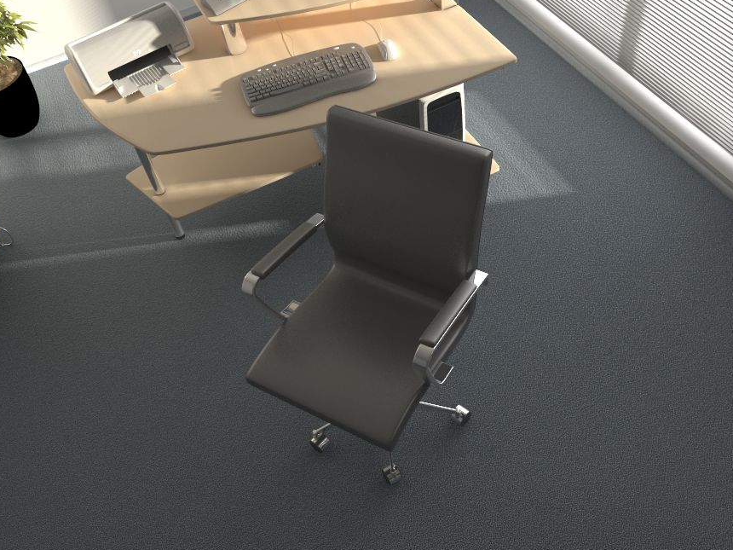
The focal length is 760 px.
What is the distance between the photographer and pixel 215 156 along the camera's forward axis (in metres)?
3.20

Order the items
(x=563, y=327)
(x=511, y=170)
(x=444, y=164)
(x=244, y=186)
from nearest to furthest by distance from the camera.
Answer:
(x=444, y=164) < (x=563, y=327) < (x=244, y=186) < (x=511, y=170)

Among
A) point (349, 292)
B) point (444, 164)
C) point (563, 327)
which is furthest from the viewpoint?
point (563, 327)

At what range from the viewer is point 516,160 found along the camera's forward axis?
338cm

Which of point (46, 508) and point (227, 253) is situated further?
point (227, 253)

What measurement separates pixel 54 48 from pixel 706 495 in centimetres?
392

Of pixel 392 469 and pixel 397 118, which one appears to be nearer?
pixel 392 469

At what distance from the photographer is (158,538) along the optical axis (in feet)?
8.13

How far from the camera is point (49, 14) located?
4106mm

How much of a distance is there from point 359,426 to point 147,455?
1000 mm

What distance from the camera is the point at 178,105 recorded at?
8.90ft

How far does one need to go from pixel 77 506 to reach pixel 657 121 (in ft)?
9.28

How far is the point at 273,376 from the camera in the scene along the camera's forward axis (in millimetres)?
2181

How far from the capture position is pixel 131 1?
426 cm

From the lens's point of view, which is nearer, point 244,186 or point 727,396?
point 727,396

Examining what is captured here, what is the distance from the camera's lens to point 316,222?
7.56 ft

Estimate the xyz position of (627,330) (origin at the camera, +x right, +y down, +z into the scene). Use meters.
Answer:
(0.95, 0.20, 2.77)

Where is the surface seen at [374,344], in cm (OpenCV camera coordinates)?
(2, 20, 222)

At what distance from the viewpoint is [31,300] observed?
3.18 m

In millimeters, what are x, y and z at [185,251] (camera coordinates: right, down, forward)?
(-784, -103, 3264)

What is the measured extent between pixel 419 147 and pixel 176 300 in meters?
1.50

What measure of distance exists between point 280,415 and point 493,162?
138 centimetres

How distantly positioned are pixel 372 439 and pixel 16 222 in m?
2.30
